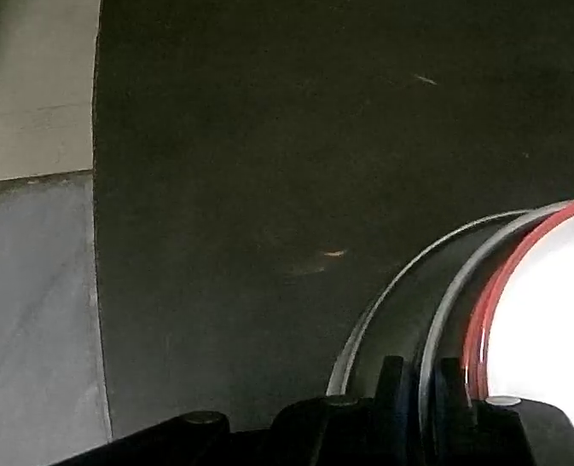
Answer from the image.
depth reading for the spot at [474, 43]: 29.0 centimeters
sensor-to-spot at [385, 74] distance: 27.2 centimeters
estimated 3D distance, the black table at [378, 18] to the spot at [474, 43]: 4.9 centimeters
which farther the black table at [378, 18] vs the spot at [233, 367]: the black table at [378, 18]
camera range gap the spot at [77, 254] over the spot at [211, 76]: 76.7 centimeters
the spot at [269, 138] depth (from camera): 24.9 centimeters
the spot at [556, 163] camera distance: 26.1 centimeters
